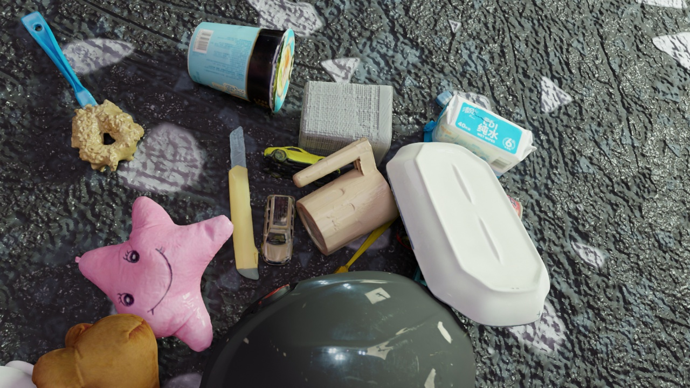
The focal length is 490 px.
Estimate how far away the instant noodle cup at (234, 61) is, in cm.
65.9
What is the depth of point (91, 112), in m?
0.614
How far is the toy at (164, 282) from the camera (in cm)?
56.6
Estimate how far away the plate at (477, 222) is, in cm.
58.0
